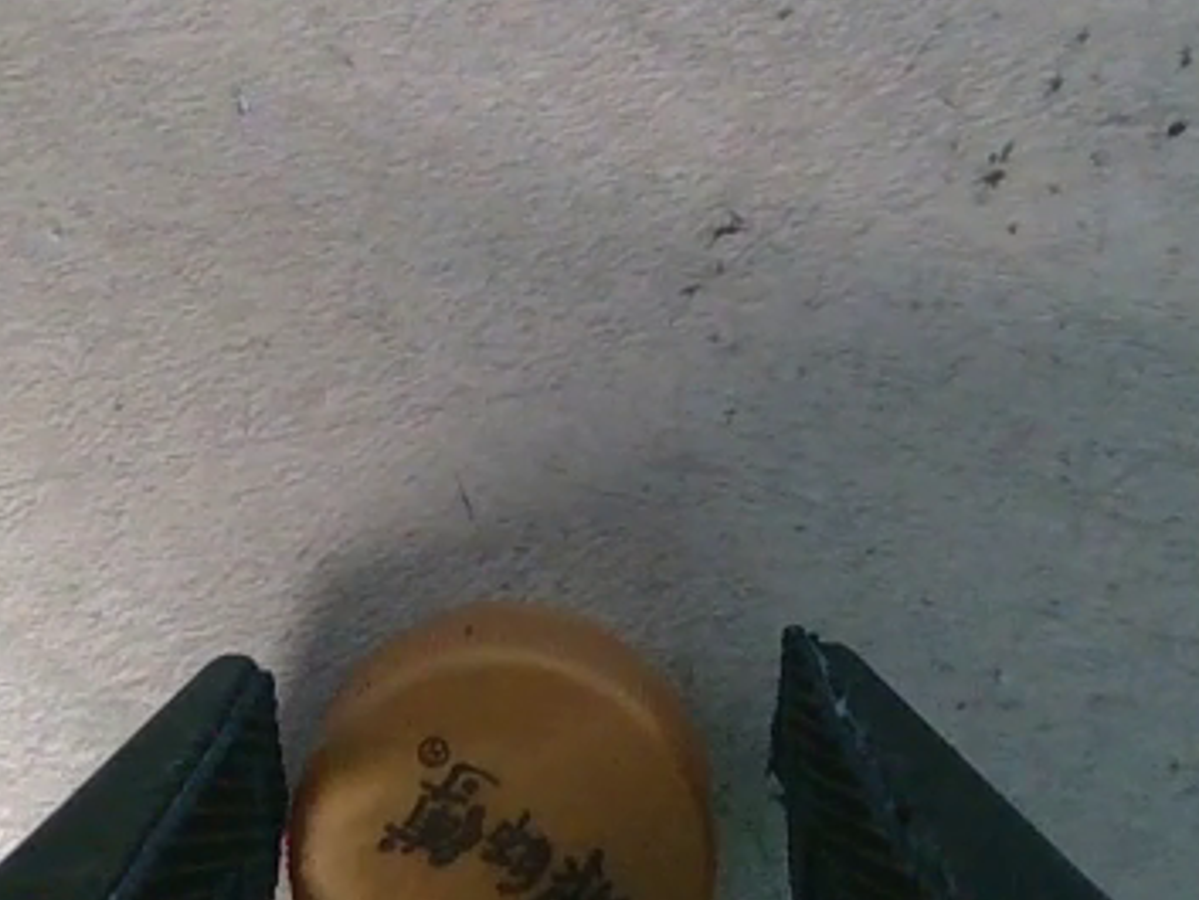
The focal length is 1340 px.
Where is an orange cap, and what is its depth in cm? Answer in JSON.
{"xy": [504, 830], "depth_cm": 8.9}
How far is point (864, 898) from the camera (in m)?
0.075
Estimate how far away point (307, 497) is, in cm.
10.3
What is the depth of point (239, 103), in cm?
10.5
